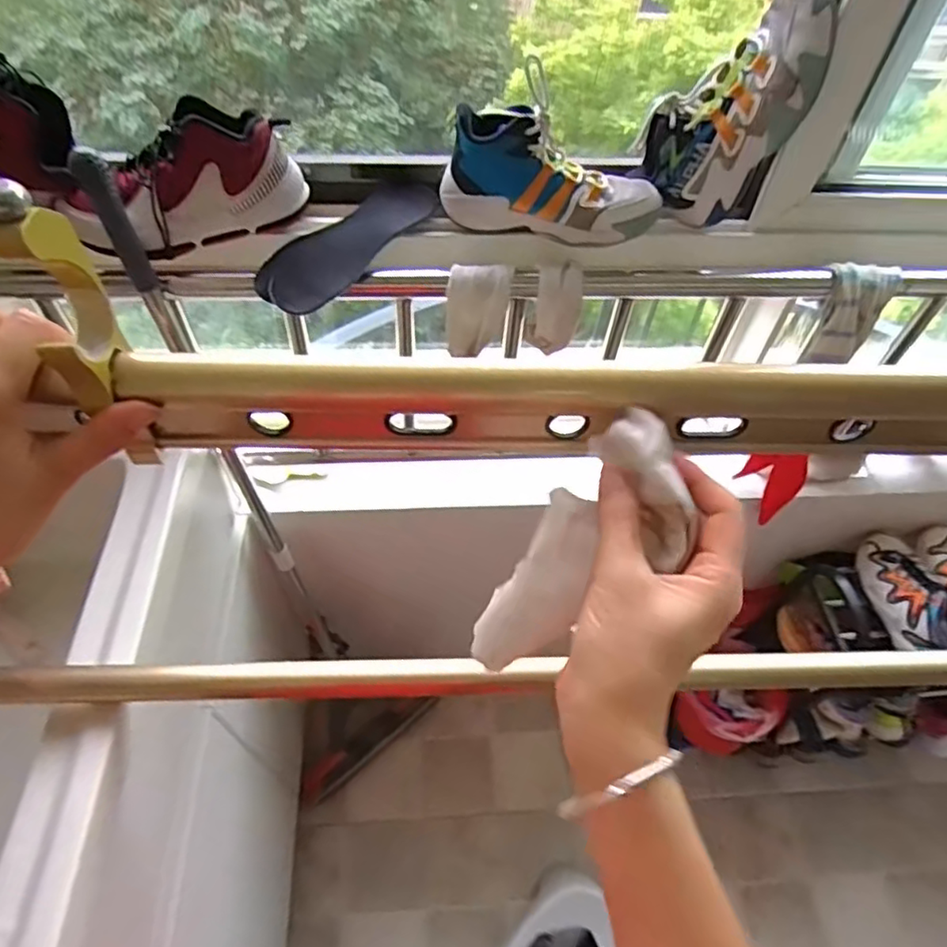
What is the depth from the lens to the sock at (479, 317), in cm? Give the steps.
Edge pixels: (476, 265), (476, 357)
Physical span across the line of sight: about 10.4 cm
Span in pixels = 357 - 265 = 92 px
Focal length: about 630 px
Depth = focal length * physical span / span in pixels = 630 * 10.4 / 92 = 71.2 cm
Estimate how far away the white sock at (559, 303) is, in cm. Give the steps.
Edge pixels: (565, 263), (552, 354)
Physical span across the line of sight: about 10.4 cm
Span in pixels = sqrt((565 - 552)^2 + (354 - 263)^2) = 92 px
Depth = focal length * physical span / span in pixels = 630 * 10.4 / 92 = 71.2 cm
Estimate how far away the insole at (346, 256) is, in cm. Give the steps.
Edge pixels: (264, 300), (433, 190)
Physical span across the line of sight: about 22.6 cm
Span in pixels = sqrt((433 - 264)^2 + (300 - 190)^2) = 202 px
Depth = focal length * physical span / span in pixels = 630 * 22.6 / 202 = 70.5 cm
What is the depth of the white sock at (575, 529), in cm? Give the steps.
Edge pixels: (667, 428), (476, 661)
Physical span across the line of sight: about 14.3 cm
Span in pixels = sqrt((667 - 476)^2 + (661 - 428)^2) = 301 px
Depth = focal length * physical span / span in pixels = 630 * 14.3 / 301 = 29.9 cm
